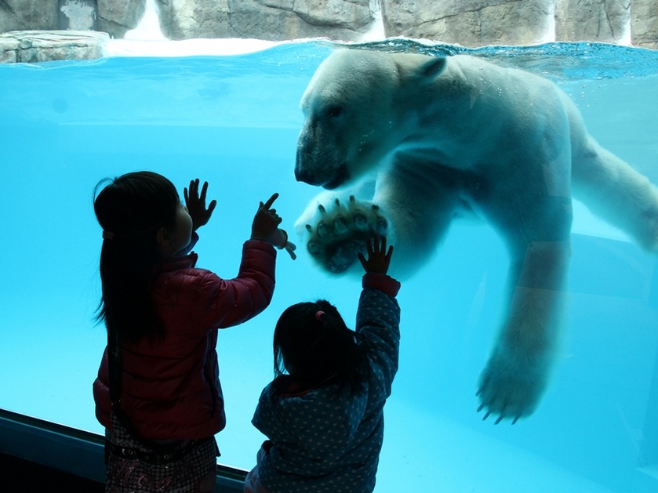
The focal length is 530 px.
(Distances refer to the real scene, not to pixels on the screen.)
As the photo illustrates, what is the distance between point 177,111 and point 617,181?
6.17 meters

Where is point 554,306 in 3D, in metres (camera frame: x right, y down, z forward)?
(0.73, 0.19, 1.75)

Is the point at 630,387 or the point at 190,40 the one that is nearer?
the point at 630,387

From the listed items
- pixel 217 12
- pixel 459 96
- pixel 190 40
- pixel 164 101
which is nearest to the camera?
pixel 459 96

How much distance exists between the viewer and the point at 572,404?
267 cm

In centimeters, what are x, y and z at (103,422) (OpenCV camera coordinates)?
(-54, 42, 127)

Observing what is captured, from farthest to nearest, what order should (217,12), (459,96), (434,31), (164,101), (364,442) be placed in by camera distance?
(164,101) → (217,12) → (434,31) → (459,96) → (364,442)

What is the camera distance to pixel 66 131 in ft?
30.3

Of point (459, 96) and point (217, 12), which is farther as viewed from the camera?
point (217, 12)

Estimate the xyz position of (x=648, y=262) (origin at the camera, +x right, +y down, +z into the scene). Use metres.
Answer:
(1.25, 0.06, 2.10)

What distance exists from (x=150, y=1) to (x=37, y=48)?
1306mm

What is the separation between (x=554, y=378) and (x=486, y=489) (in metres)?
1.05

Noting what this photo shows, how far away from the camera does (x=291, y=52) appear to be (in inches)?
109

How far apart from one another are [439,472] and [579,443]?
0.72 meters

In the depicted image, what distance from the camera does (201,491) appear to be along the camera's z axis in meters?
1.22

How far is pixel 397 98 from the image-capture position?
1.78m

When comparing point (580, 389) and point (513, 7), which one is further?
point (580, 389)

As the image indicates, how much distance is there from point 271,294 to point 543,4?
157cm

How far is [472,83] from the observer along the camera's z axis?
71.4 inches

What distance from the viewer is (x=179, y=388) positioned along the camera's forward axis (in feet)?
3.80

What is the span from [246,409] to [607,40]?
2636 millimetres

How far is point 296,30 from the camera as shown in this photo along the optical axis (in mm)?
2398

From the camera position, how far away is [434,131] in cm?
186
